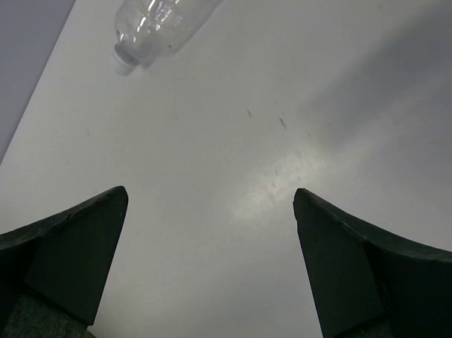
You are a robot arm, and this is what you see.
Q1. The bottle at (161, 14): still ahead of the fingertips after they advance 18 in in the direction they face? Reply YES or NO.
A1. NO.

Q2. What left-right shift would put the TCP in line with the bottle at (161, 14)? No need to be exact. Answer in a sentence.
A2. Relative to the jaws, the side-to-side position of the bottle at (161, 14) is 5 cm to the left.

